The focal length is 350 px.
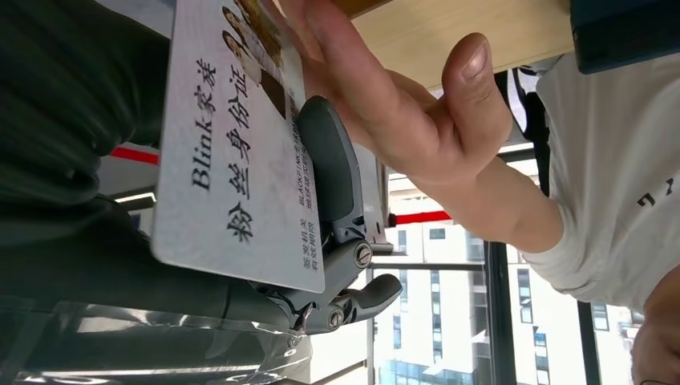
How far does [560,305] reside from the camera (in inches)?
113.37

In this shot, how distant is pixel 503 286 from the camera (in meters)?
3.01

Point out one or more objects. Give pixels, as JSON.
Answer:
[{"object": "ID card", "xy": [240, 152]}]

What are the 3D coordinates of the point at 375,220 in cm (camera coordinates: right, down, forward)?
(14.4, 9.0, 135.3)

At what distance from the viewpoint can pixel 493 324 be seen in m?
2.98

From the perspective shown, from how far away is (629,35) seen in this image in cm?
30.4

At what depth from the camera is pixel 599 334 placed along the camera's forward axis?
2.74m

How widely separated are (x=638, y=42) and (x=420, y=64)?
0.27m

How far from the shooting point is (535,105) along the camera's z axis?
40.87 inches

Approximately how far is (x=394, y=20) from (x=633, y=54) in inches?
9.47

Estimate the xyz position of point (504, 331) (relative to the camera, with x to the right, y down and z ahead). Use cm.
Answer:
(142.7, 115.7, 294.5)

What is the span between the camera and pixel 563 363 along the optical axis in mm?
2812

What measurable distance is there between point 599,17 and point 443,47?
0.18m

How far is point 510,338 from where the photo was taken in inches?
115.22

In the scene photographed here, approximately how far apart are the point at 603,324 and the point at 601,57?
10.784ft
